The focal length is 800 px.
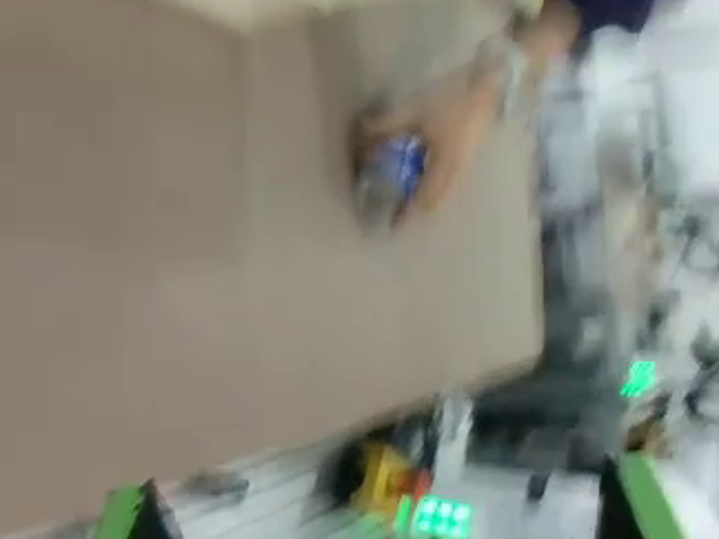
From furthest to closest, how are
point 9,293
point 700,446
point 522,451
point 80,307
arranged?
point 522,451 > point 700,446 > point 80,307 > point 9,293

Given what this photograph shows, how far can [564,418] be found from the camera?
3.058m

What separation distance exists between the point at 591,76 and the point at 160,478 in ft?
7.920

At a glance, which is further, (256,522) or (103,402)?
(256,522)

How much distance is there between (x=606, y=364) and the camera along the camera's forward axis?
2.607 m

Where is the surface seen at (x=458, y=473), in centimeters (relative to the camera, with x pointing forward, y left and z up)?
(116.8, -14.8, -30.4)

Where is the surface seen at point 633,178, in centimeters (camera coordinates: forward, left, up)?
(289.3, -103.0, 34.0)

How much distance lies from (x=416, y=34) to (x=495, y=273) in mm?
353

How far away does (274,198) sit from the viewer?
2.092ft

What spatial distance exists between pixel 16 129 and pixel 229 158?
19.7cm

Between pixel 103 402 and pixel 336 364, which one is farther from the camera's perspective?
pixel 336 364

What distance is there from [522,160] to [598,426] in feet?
6.609

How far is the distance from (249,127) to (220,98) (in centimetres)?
3.7

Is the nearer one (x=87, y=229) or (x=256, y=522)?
(x=87, y=229)

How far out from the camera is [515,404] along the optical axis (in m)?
3.031

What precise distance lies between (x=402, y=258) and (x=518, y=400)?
224.5cm

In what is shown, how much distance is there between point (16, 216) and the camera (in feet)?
1.366

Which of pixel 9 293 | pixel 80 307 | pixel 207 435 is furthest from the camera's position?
pixel 207 435

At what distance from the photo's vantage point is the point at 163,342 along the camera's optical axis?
1.707 ft

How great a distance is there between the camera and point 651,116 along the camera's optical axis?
3.010 metres

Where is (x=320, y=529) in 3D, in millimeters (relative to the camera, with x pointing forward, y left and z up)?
(931, 45, -312)

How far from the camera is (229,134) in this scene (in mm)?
591

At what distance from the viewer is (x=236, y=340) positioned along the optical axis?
0.589m
